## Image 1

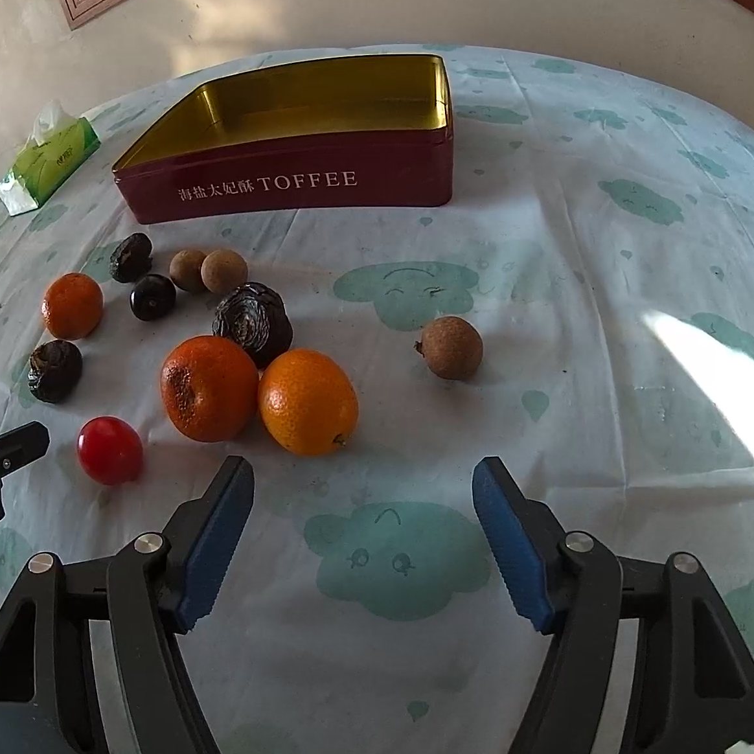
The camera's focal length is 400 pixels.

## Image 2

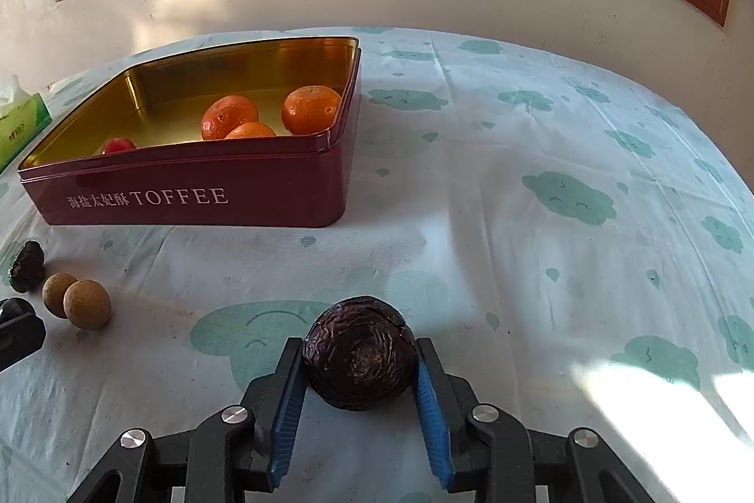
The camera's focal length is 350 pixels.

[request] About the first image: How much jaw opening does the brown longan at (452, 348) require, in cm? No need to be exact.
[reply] 3 cm
